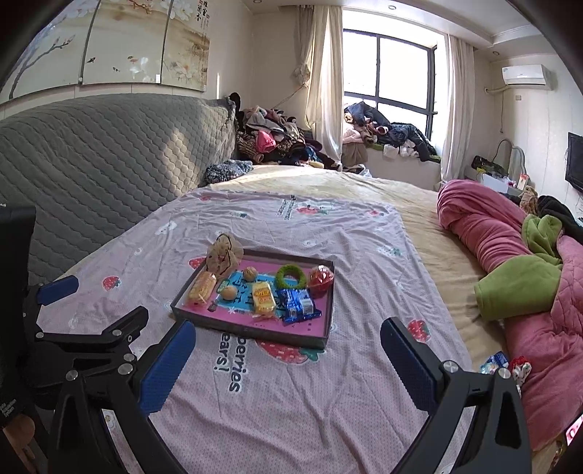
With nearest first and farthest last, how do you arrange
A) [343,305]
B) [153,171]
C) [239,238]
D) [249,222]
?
1. [343,305]
2. [239,238]
3. [249,222]
4. [153,171]

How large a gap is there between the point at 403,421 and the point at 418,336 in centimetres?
17.7

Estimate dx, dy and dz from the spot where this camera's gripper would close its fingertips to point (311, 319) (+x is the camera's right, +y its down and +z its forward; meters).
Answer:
(0.040, 0.084, 0.281)

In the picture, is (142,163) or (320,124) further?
(320,124)

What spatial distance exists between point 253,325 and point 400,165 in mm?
2819

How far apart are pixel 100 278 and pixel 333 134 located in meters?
2.493

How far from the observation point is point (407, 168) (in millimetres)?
2426

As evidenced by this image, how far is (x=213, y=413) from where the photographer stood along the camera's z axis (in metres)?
0.238

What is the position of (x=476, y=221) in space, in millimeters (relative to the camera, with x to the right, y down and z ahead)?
(668, -119, 584)

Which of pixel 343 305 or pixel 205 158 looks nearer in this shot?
pixel 343 305

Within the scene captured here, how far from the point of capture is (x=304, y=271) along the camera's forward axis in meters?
0.528

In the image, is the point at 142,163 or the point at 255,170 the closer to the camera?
the point at 142,163

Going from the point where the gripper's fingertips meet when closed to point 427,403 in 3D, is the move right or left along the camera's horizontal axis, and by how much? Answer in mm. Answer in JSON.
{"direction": "right", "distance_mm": 51}

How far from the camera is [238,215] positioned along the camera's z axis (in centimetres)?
77.4

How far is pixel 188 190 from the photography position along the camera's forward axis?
44.51 inches

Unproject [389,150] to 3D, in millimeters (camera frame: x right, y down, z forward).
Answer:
(1236, -1296, 2358)

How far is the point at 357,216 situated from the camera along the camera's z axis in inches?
32.65

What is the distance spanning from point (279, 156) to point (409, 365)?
194.7cm

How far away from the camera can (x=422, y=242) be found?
69.0 centimetres

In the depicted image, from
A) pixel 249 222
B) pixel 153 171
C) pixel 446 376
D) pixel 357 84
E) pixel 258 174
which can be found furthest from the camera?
pixel 357 84

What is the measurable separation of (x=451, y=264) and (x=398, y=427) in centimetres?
55.9

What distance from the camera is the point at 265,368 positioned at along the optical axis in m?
0.318

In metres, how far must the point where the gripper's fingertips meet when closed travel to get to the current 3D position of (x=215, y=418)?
0.234

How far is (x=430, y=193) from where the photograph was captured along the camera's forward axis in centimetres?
137.6

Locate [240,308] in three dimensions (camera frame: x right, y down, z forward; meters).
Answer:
(-0.096, 0.106, 0.427)

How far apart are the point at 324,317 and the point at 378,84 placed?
3536 millimetres

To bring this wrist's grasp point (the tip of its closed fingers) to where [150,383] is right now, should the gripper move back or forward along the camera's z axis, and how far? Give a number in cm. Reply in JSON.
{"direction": "back", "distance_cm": 6.7}
